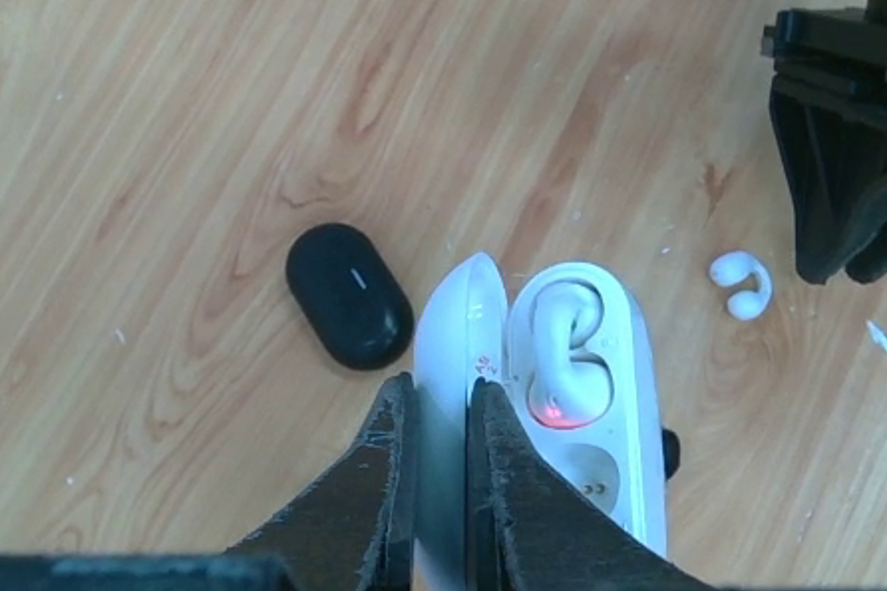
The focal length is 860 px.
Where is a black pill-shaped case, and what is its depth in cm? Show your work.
Location: (343, 287)
Edges: (309, 322), (389, 271)
Apparent span = sqrt((389 - 309)**2 + (322 - 271)**2) = 95 px
Real span ~ 3.9 cm
Depth = focal length * real span / apparent span = 860 * 3.9 / 95 = 35.3 cm
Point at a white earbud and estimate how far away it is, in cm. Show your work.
Location: (571, 393)
Edges: (569, 283), (569, 428)
Apparent span = 428 - 283 = 145 px
Real span ~ 2.7 cm
Depth = focal length * real span / apparent span = 860 * 2.7 / 145 = 16.0 cm
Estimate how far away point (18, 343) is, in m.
0.384
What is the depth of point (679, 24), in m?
0.392
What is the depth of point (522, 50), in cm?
39.7
